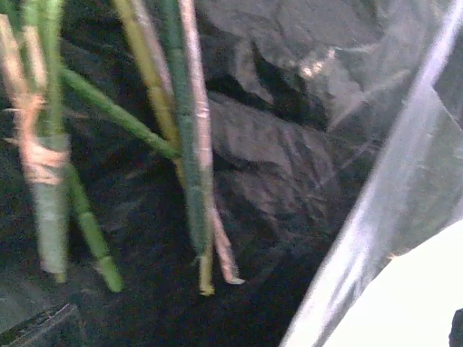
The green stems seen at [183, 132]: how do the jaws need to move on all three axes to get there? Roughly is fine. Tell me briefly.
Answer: Shift 3 centimeters to the left, 2 centimeters up and 9 centimeters forward.
